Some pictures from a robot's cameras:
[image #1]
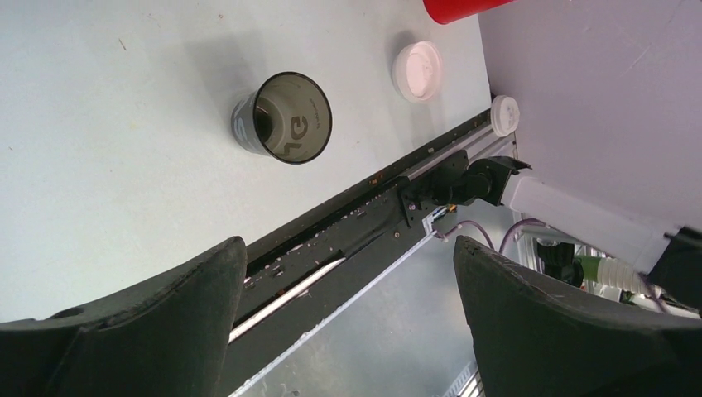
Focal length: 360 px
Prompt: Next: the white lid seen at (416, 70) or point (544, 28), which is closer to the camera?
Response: The white lid seen at (416, 70), by the look of it.

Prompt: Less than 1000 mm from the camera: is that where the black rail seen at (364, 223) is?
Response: Yes

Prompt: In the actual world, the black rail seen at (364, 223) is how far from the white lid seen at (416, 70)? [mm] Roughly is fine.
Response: It's about 253 mm.

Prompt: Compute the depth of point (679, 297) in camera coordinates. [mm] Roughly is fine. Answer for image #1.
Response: Roughly 377 mm.

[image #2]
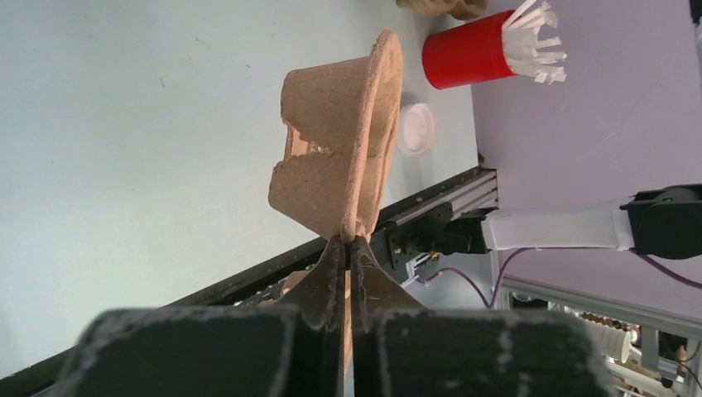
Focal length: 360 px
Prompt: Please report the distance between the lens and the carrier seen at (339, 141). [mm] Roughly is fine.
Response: About 140 mm.

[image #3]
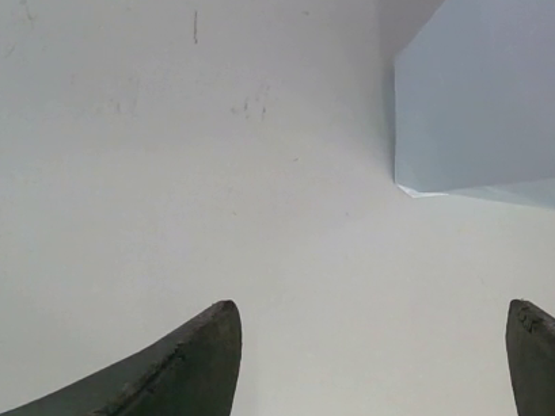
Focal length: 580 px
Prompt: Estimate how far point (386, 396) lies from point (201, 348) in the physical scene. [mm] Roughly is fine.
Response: Looks like 329 mm.

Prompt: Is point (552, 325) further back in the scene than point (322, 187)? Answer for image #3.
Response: No

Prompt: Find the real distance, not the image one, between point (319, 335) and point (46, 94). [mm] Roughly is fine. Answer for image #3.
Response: About 258 mm apart.

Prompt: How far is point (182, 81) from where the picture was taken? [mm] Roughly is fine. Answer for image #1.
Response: Looks like 364 mm.

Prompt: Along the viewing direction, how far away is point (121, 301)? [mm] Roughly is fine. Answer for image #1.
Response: Approximately 82 mm.

